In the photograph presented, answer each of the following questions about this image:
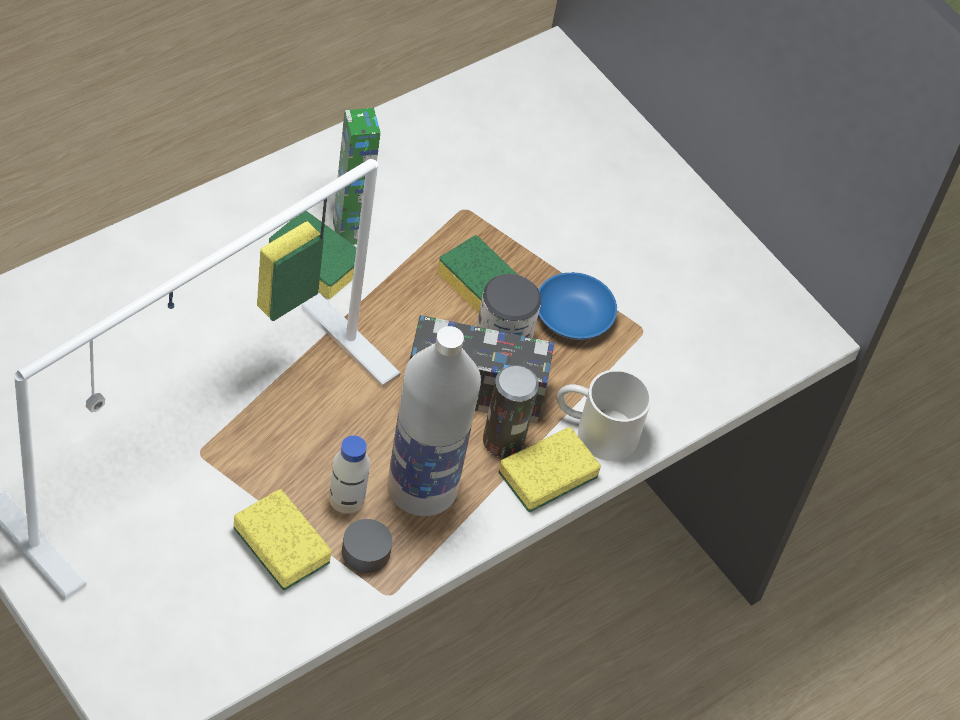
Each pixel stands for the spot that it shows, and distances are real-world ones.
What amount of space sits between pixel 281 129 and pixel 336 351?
1202 mm

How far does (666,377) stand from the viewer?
111.43 inches

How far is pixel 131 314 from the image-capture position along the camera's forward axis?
2.350 m

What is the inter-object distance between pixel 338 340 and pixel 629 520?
88.5 cm

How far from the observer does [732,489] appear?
3.338 m

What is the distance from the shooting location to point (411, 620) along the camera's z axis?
3.357m

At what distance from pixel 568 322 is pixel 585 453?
222mm

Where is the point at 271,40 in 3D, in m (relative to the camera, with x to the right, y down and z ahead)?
(-0.386, -0.592, 4.033)

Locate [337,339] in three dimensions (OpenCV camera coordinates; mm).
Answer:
(-183, -26, 2789)

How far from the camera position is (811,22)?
2689mm

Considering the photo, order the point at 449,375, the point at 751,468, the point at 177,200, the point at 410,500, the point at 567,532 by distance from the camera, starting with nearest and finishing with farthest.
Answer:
1. the point at 449,375
2. the point at 410,500
3. the point at 177,200
4. the point at 751,468
5. the point at 567,532

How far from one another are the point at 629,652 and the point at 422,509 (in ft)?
2.715

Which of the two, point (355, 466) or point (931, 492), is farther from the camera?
point (931, 492)

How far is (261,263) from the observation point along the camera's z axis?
254.8 centimetres

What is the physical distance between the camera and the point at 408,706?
327.1cm

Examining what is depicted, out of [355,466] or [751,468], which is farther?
[751,468]

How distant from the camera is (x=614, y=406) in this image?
2.777 meters
